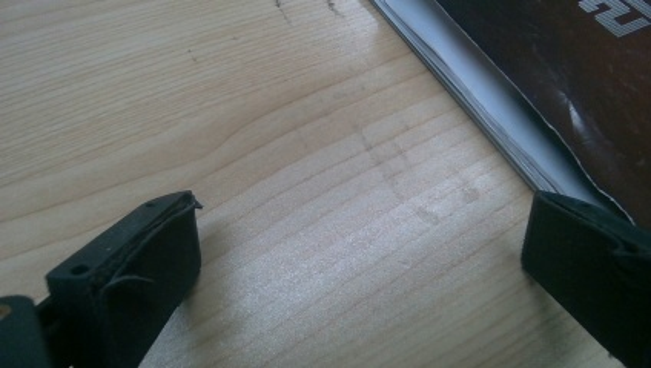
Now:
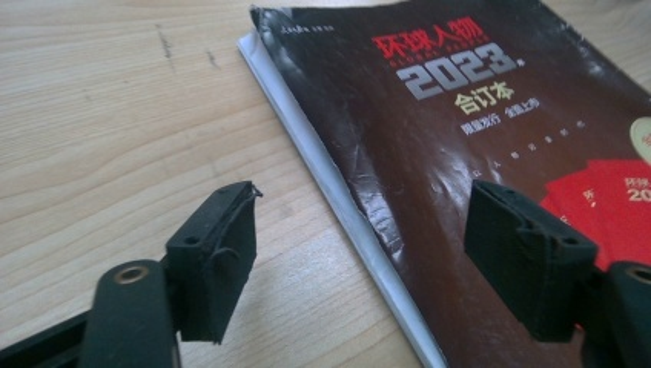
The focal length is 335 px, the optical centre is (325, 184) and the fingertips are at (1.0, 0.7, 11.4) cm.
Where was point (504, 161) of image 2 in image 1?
out of view
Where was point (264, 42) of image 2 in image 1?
out of view
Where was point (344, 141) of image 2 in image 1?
[551, 94]
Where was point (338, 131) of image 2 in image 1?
[538, 80]
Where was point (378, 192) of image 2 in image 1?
[613, 163]
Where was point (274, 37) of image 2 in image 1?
out of view
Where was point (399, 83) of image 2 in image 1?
[586, 17]
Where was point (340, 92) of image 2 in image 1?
[521, 31]
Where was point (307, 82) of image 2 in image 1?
[478, 17]
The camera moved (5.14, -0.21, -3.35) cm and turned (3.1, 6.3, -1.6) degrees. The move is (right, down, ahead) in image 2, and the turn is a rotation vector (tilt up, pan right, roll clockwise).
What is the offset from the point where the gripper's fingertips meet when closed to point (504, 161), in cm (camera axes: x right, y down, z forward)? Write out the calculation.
Match in image 1: out of view, so can't triangulate
Depth by eye: about 16.4 cm
Right of the camera = (x - centre x) * depth / focal length = (504 - 325) * 16.4 / 335 = 8.8 cm
Down from the camera = (y - centre y) * depth / focal length = (161 - 184) * 16.4 / 335 = -1.1 cm
Offset = (right, down, depth) - fingertips = (8.8, -1.1, 16.4) - (1.0, 0.7, 11.4) = (7.8, -1.8, 5.0) cm
If I closed now, would that point be between the fingertips? no
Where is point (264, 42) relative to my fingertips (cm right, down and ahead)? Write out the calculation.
Match in image 1: out of view, so can't triangulate
Depth by eye: about 18.2 cm
Right of the camera = (x - centre x) * depth / focal length = (264 - 325) * 18.2 / 335 = -3.3 cm
Down from the camera = (y - centre y) * depth / focal length = (42 - 184) * 18.2 / 335 = -7.7 cm
Offset = (right, down, depth) - fingertips = (-3.3, -7.7, 18.2) - (1.0, 0.7, 11.4) = (-4.3, -8.4, 6.8) cm
If I closed now, would that point be between the fingertips? no
